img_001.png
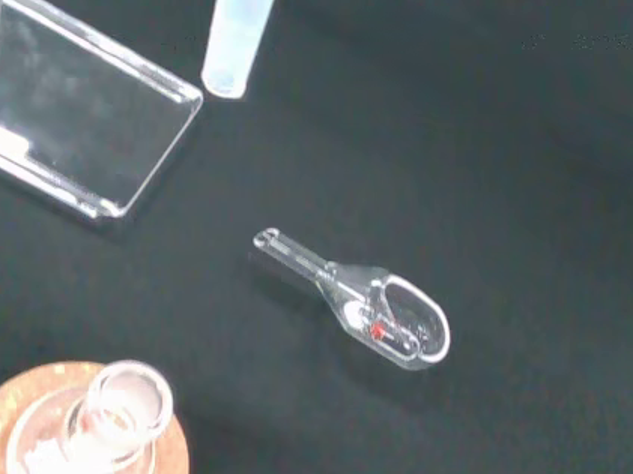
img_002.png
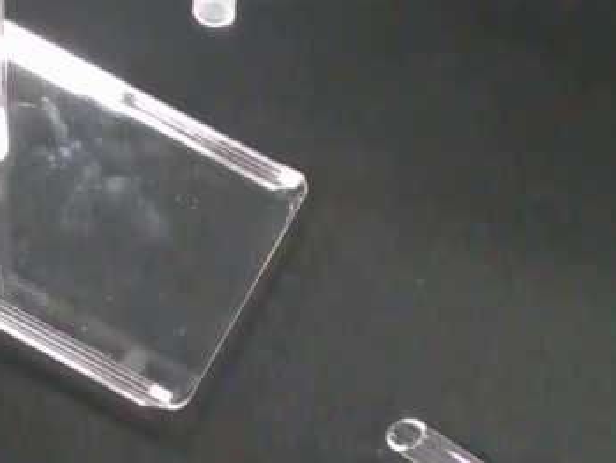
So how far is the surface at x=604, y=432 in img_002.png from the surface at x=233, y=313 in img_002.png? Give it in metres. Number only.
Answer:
0.123
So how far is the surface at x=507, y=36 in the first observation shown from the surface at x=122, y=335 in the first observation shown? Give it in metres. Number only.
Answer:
0.363
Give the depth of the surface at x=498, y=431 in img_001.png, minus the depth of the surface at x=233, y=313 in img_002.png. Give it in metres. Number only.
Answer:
0.096
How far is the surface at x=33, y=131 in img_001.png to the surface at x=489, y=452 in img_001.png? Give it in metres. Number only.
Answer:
0.261
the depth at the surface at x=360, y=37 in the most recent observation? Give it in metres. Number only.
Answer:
0.409
